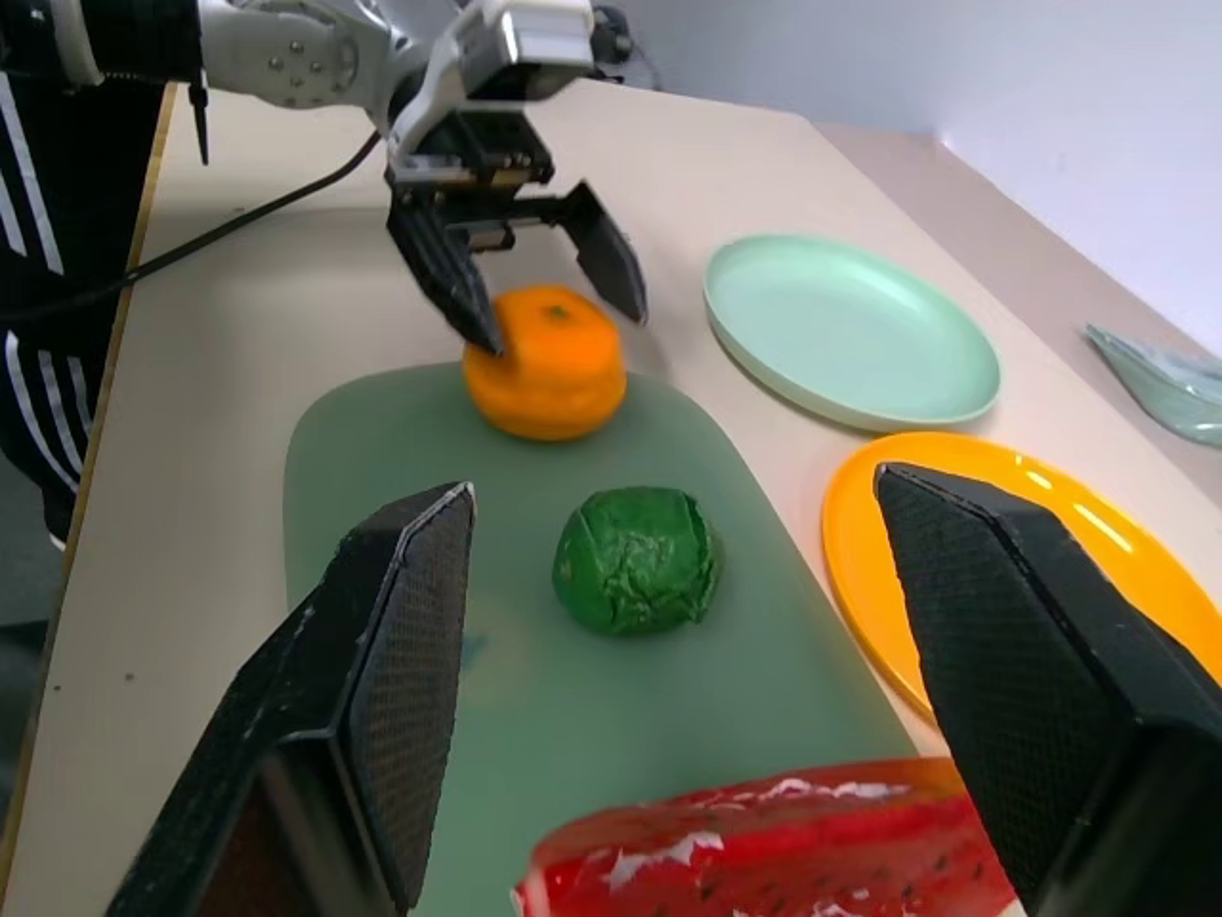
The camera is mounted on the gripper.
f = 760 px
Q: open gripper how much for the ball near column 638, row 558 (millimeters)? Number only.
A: 60
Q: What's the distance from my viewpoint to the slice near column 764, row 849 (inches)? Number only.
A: 6.8
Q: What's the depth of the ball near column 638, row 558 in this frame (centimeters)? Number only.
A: 26.6
